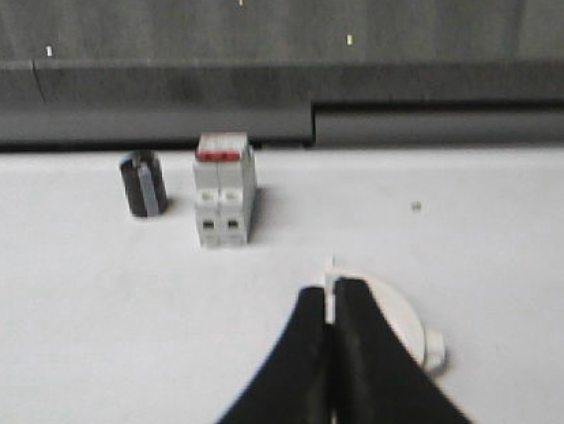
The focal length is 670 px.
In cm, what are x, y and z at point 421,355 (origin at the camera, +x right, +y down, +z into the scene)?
(8.1, 8.3, 39.5)

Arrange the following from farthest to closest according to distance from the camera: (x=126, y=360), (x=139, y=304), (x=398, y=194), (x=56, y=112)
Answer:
(x=56, y=112), (x=398, y=194), (x=139, y=304), (x=126, y=360)

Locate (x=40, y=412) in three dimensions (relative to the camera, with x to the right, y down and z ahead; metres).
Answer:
(-0.135, 0.112, 0.404)

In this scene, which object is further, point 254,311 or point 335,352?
point 254,311

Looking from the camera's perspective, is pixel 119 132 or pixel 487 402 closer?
pixel 487 402

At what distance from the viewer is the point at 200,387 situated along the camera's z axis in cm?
40.7

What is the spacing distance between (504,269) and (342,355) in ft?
1.310

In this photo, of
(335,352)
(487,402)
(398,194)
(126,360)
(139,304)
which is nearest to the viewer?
(335,352)

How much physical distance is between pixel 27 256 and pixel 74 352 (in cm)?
10.9

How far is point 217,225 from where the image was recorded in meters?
0.486

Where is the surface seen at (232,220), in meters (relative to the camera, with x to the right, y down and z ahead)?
(-0.035, 0.006, 0.482)

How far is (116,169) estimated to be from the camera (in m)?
0.592

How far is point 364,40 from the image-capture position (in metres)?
0.561

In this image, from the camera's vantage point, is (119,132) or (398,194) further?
(119,132)

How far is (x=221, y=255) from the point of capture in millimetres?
495

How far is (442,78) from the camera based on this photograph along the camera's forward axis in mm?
530

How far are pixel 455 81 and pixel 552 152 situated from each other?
11.5cm

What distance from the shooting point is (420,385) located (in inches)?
3.23

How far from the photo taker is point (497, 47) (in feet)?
1.760

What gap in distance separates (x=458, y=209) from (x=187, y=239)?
209 mm

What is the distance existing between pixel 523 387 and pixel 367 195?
200mm

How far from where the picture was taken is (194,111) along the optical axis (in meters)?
0.584

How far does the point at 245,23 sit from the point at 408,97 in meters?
0.169
